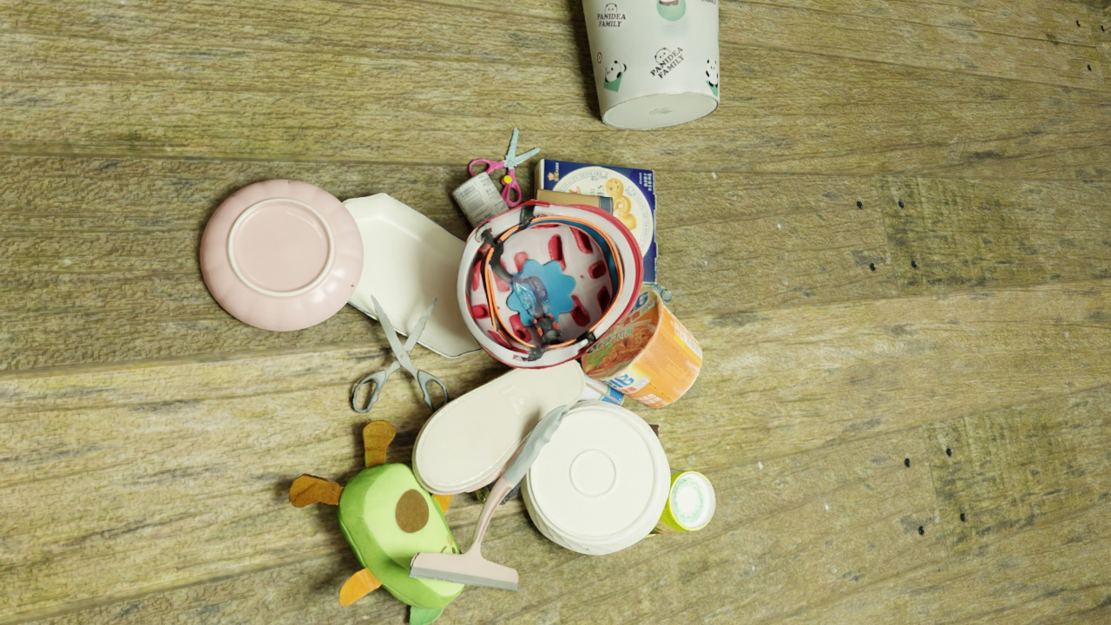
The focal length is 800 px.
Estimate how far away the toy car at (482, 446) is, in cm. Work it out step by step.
Edges: (419, 434), (527, 434)
Actual span across the view: about 14.3 cm
Apparent span = 527 - 419 = 108 px
Distance from the camera = focal length * actual span / apparent span = 800 * 14.3 / 108 = 105.9 cm
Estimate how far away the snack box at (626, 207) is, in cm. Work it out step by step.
Edges: (535, 196), (654, 196)
Actual span across the view: about 17.9 cm
Apparent span = 654 - 535 = 119 px
Distance from the camera = focal length * actual span / apparent span = 800 * 17.9 / 119 = 120.3 cm
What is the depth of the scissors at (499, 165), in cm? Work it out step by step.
Edges: (539, 149), (501, 196)
Actual span across the view: about 8.9 cm
Apparent span = sqrt((539 - 501)^2 + (196 - 149)^2) = 60 px
Distance from the camera = focal length * actual span / apparent span = 800 * 8.9 / 60 = 118.7 cm
